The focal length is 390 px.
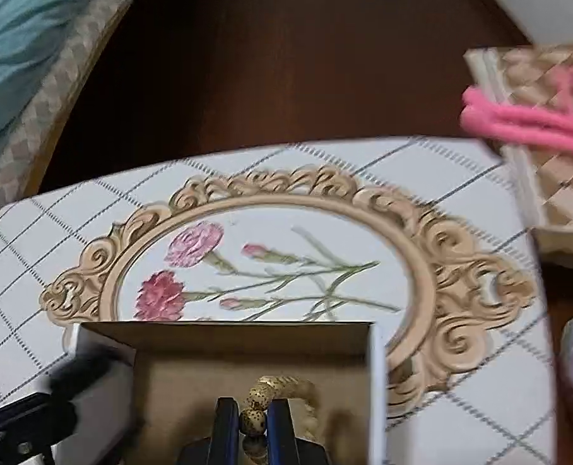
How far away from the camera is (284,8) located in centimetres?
129.9

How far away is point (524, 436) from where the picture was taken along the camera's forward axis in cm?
19.2

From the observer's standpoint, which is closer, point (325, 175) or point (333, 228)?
point (333, 228)

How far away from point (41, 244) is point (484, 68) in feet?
2.694

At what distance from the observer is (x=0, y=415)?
12.1cm

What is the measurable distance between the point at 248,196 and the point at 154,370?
0.512 ft

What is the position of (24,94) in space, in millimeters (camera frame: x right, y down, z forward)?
(-399, -243, 489)

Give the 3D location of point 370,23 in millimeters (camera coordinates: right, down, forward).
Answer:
(292, -721, 1165)

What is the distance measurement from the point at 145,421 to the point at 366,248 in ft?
0.665

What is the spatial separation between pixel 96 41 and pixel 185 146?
397mm

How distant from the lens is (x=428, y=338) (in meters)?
0.238

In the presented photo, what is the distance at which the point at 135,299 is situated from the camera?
29.3 centimetres

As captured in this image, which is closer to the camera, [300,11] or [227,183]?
[227,183]

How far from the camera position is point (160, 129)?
1.066 m

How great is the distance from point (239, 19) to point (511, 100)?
3.477 ft

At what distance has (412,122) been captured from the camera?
3.024 ft

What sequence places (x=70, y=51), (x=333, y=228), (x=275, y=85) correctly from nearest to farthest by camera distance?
(x=333, y=228) < (x=70, y=51) < (x=275, y=85)

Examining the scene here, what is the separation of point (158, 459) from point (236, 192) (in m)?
0.218

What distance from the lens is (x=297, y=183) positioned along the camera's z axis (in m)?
0.316

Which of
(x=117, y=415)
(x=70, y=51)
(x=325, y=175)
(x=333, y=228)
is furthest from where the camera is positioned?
(x=70, y=51)

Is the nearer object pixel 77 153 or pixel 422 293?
pixel 422 293

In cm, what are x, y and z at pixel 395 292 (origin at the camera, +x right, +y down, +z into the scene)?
(7.5, 3.9, 25.8)

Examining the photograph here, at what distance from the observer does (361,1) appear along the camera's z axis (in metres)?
1.250
